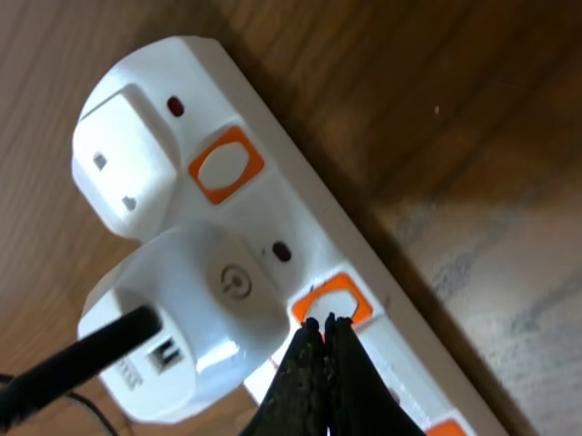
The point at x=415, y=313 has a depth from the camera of thirteen centimetres.
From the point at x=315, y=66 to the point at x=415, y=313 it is nine centimetres.
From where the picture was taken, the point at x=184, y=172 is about thirteen centimetres away.
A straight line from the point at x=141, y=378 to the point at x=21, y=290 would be twenty-one centimetres long.
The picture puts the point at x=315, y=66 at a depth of twelve centimetres.
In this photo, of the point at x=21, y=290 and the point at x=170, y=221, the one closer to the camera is the point at x=170, y=221.
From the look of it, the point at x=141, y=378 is twelve centimetres from the camera.
